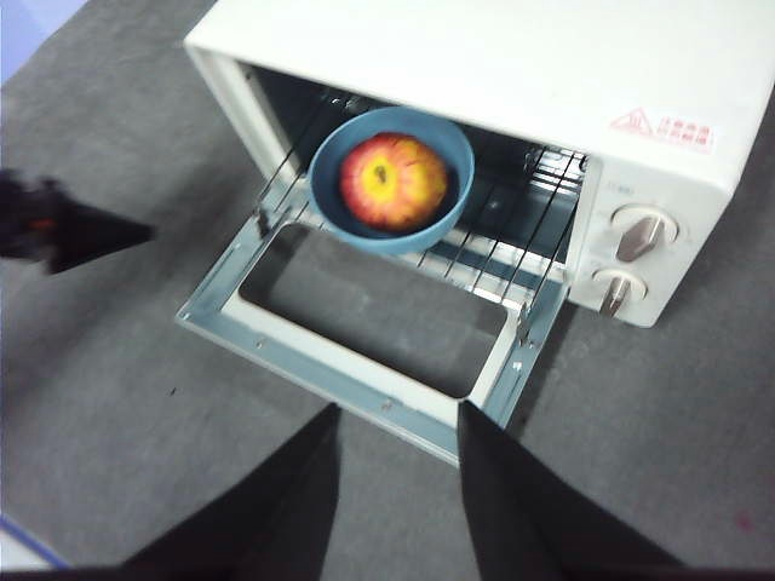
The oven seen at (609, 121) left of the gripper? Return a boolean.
False
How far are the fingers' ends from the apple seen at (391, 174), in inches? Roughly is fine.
About 10 inches.
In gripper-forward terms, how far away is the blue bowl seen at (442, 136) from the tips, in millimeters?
Still 284 millimeters.
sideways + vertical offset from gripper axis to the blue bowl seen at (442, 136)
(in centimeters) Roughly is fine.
The gripper should go 3 centimeters to the right and 3 centimeters up.
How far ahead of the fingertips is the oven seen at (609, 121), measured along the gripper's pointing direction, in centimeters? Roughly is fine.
Close to 20 centimeters.
